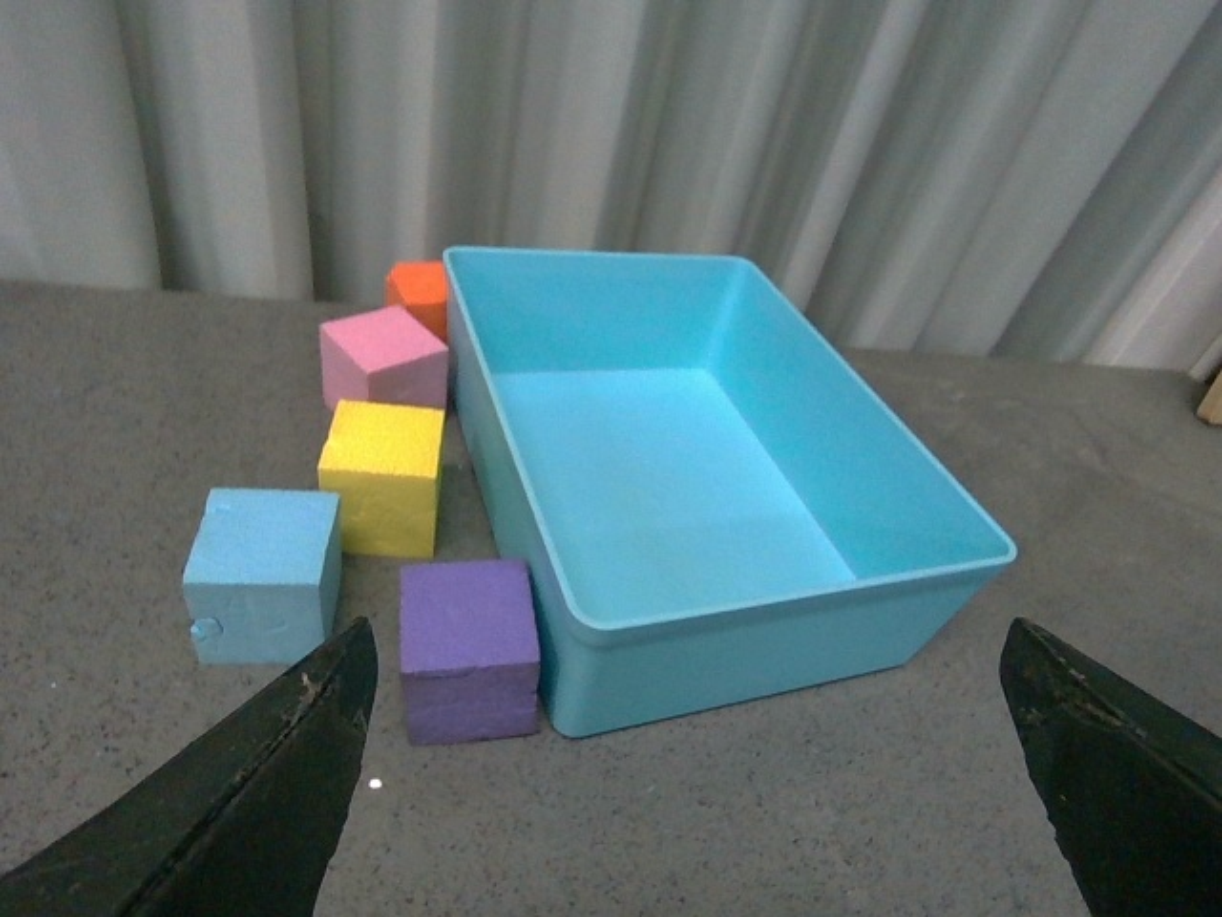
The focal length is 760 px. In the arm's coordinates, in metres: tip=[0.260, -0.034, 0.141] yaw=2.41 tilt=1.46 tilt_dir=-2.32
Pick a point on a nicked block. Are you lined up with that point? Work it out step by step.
Nicked block: pixel (260, 577)
Where the gripper would land if lowered straight down: below the picture
Error right in the picture: about -0.131 m
Error up in the picture: about 0.166 m
Picture right, in the arm's axes = (cos(yaw), sin(yaw)) = (cos(2.41), sin(2.41)) = (-0.744, 0.668)
Picture up, in the arm's axes = (-sin(yaw), cos(yaw)) = (-0.668, -0.744)
Move = error right * picture right + error up * picture up = -0.131 * (-0.744, 0.668) + 0.166 * (-0.668, -0.744) = (-0.013, -0.211) m
Target = tip + move = (0.260, -0.034) + (-0.013, -0.211) = (0.247, -0.245) m
Distance to move = sqrt((-0.013)^2 + (-0.211)^2) = 0.211 m
Lined up (within 0.02 m)? 0.211 >= 0.02, so no
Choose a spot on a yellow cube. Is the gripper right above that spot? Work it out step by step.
Yellow cube: pixel (379, 459)
Where the gripper would land if lowered straight down: below the picture
Error right in the picture: about -0.101 m
Error up in the picture: about 0.247 m
Picture right, in the arm's axes = (cos(yaw), sin(yaw)) = (cos(2.41), sin(2.41)) = (-0.744, 0.668)
Picture up, in the arm's axes = (-sin(yaw), cos(yaw)) = (-0.668, -0.744)
Move = error right * picture right + error up * picture up = -0.101 * (-0.744, 0.668) + 0.247 * (-0.668, -0.744) = (-0.090, -0.251) m
Target = tip + move = (0.260, -0.034) + (-0.090, -0.251) = (0.170, -0.285) m
Distance to move = sqrt((-0.090)^2 + (-0.251)^2) = 0.267 m
Lined up (within 0.02 m)? 0.267 >= 0.02, so no
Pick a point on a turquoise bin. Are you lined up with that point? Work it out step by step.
Turquoise bin: pixel (728, 520)
Where the gripper would land if lowered straight down: below the picture
Error right in the picture: about 0.108 m
Error up in the picture: about 0.315 m
Picture right, in the arm's axes = (cos(yaw), sin(yaw)) = (cos(2.41), sin(2.41)) = (-0.744, 0.668)
Picture up, in the arm's axes = (-sin(yaw), cos(yaw)) = (-0.668, -0.744)
Move = error right * picture right + error up * picture up = 0.108 * (-0.744, 0.668) + 0.315 * (-0.668, -0.744) = (-0.291, -0.162) m
Target = tip + move = (0.260, -0.034) + (-0.291, -0.162) = (-0.031, -0.196) m
Distance to move = sqrt((-0.291)^2 + (-0.162)^2) = 0.333 m
Lined up (within 0.02 m)? 0.333 >= 0.02, so no
